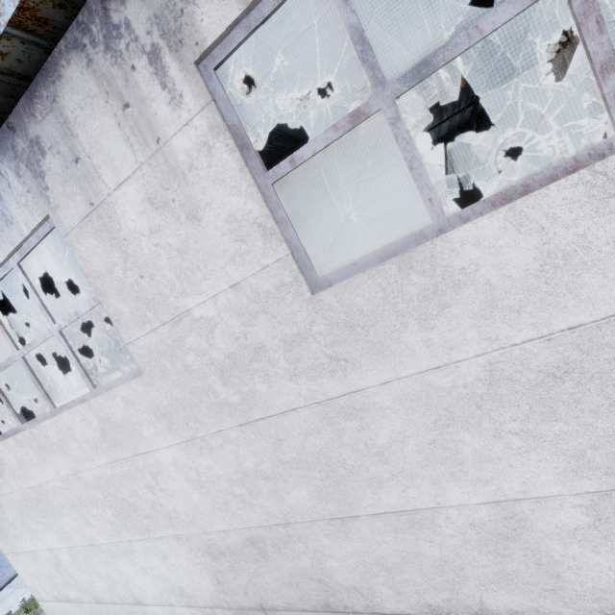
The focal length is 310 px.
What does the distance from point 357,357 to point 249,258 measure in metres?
1.32

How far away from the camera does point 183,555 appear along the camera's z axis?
177 inches

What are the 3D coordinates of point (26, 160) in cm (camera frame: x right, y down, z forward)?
(-305, -159, 333)

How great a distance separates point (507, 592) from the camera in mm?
2877

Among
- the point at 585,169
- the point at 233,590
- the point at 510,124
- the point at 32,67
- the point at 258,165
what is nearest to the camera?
the point at 585,169

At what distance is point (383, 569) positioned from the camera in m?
3.30

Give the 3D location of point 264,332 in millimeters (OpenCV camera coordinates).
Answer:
(-411, 245, 2953)

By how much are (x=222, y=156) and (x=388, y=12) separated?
515cm

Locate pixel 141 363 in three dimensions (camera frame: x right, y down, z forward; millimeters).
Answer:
(-1959, 664, 3635)

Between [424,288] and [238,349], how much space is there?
6.06 feet

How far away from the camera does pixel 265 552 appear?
3.86 m

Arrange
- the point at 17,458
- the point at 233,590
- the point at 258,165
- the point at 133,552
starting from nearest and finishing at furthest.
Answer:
the point at 258,165 < the point at 233,590 < the point at 133,552 < the point at 17,458

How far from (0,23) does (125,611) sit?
8502mm

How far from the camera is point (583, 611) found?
2682mm

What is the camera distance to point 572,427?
2.30 meters

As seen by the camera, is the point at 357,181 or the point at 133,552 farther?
the point at 357,181

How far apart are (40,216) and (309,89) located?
18.4 ft

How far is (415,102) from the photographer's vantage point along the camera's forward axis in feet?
35.4

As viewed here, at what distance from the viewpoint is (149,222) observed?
3031 millimetres

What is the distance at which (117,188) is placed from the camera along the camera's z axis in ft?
9.98

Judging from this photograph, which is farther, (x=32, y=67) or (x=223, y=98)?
(x=32, y=67)

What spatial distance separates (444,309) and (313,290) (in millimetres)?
1075

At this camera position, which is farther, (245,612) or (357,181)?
(357,181)
